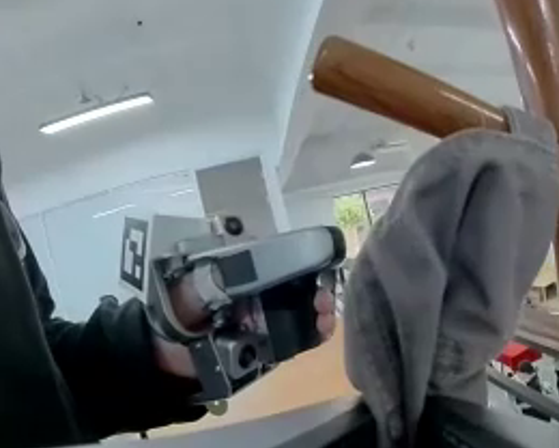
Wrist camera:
Estimate depth: the surface at [119, 82]. Give it in feet. Digits only. -> 13
What depth does the camera see the surface at [136, 192] at? Give it in feet. Digits only. -> 15
The surface at [218, 121] or the surface at [418, 59]: which one is farther away from the camera? -> surface at [218, 121]
